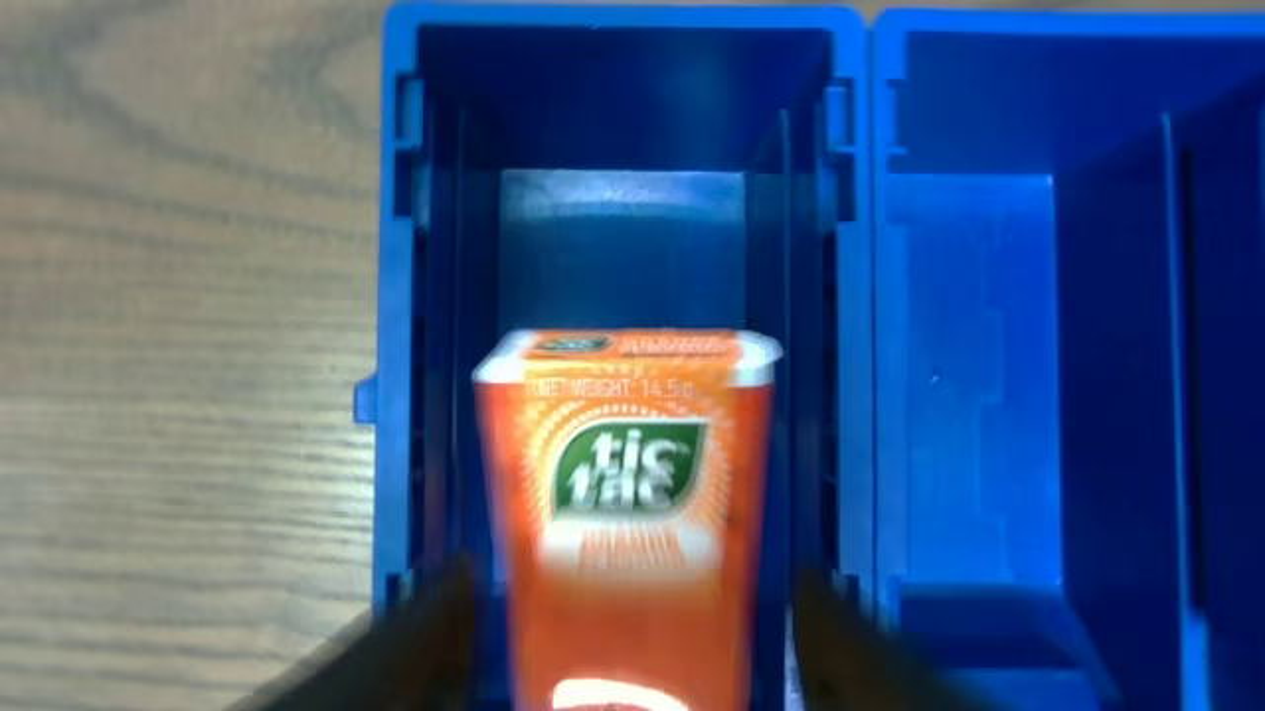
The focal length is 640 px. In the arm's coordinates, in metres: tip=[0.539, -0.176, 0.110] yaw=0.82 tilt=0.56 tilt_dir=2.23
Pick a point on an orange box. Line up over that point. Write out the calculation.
Orange box: at (623, 496)
Spot straight below the gripper: (620, 593)
Error right in the picture ≈ 0.000 m
Error up in the picture ≈ 0.015 m
Picture right, in the arm's axes = (cos(yaw), sin(yaw)) = (cos(0.82), sin(0.82)) = (0.682, 0.731)
Picture up, in the arm's axes = (-sin(yaw), cos(yaw)) = (-0.731, 0.682)
Move = error right × picture right + error up × picture up = 0.000 × (0.682, 0.731) + 0.015 × (-0.731, 0.682) = (-0.011, 0.010) m
New position = tip + move = (0.539, -0.176) + (-0.011, 0.010) = (0.528, -0.166) m
Length of the move = √((-0.011)² + 0.010²) = 0.015 m
Lined up before moving (within 0.02 m)? 0.015 < 0.02, so yes
